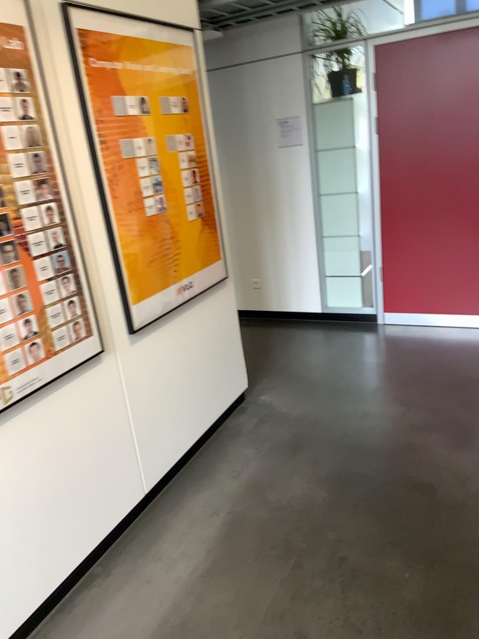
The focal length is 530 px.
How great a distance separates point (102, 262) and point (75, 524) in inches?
41.1

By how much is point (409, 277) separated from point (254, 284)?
137 centimetres

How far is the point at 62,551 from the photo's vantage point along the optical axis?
2041 millimetres

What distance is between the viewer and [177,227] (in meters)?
2.64

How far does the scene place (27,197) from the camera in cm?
180

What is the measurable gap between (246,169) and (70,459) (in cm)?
315

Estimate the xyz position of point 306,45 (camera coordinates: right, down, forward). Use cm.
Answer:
(53, -205, 409)

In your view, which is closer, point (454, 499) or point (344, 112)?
point (454, 499)

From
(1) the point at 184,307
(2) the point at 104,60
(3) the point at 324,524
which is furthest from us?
(1) the point at 184,307

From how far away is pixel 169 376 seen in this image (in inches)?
105

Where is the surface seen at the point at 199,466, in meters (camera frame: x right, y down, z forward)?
(-0.20, 0.81, 2.79)

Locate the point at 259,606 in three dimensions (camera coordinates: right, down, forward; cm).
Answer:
(8, 105, 191)

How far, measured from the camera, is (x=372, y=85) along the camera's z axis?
3.90 m

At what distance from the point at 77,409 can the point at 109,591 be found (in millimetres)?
706

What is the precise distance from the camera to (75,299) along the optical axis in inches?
80.1

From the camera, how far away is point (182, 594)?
2.00 metres

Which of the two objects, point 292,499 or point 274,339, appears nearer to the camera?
point 292,499

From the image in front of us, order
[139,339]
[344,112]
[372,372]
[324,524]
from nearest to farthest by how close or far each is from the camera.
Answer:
[324,524] < [139,339] < [372,372] < [344,112]

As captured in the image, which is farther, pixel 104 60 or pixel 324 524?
pixel 324 524

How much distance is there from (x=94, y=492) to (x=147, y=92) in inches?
68.4

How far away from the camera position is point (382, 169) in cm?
405

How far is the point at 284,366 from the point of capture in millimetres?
3861

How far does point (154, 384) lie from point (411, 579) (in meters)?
1.35
